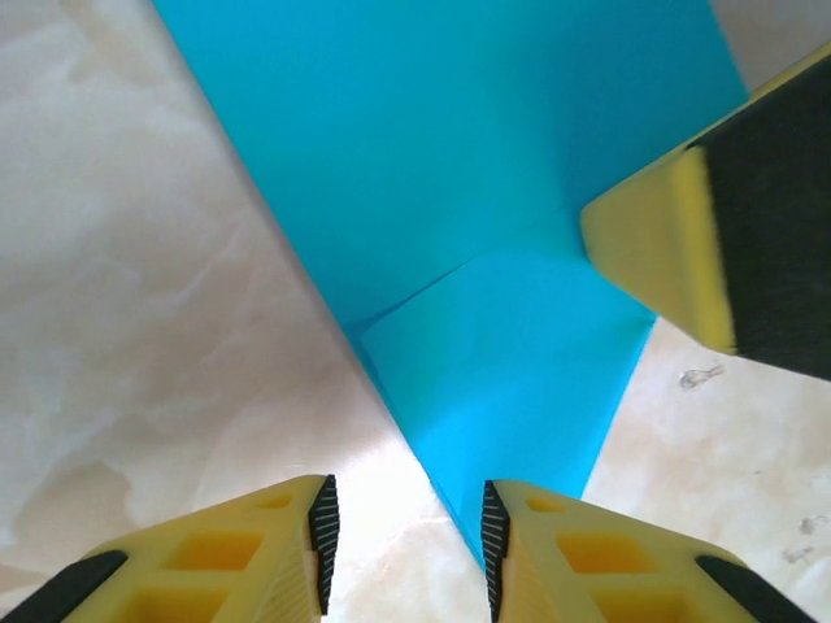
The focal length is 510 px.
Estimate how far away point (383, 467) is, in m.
0.126
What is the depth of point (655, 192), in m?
0.085
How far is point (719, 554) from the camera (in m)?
0.064
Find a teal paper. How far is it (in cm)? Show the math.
Pixel: (425, 143)
Opposite edges: (314, 280), (721, 39)
Size in pixels = √((721 − 314)² + (280 − 39)²) = 473 px
True size ≈ 11.7 cm
Distance from the camera = focal length × true size / size in pixels = 510 × 11.7 / 473 = 12.6 cm
